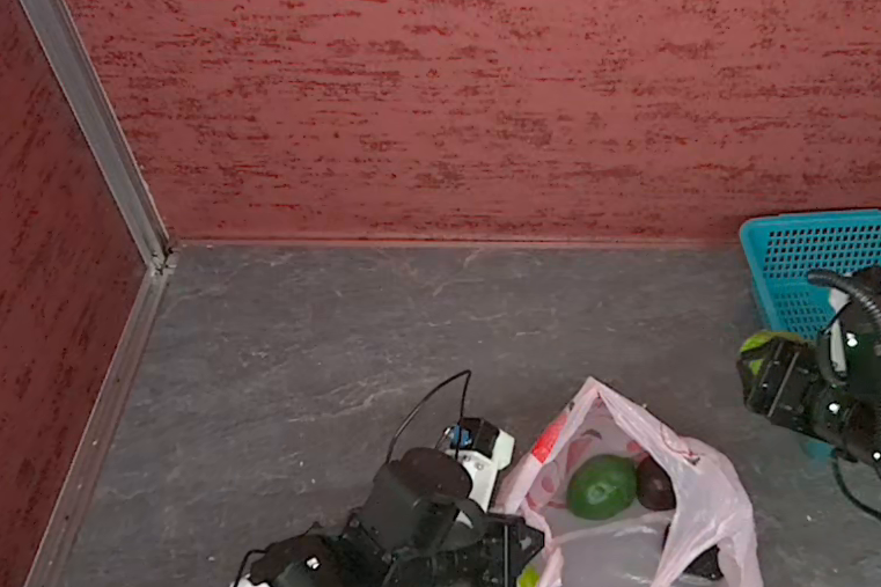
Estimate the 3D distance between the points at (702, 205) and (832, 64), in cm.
26.1
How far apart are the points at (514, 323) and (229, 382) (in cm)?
38.2
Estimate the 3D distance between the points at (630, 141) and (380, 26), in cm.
35.7
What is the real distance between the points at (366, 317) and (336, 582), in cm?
62.4
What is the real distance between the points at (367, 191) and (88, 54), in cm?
38.0
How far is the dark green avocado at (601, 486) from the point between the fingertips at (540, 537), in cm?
16.1
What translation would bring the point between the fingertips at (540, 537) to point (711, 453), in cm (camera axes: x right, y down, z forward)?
16.3, -7.7, 1.3
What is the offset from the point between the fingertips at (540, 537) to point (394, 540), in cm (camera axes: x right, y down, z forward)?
-10.8, -4.6, -19.0
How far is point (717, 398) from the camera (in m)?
1.076
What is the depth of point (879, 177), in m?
1.178
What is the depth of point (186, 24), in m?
0.999
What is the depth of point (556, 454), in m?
0.766
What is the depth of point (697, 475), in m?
0.791
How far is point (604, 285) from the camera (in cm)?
120.8
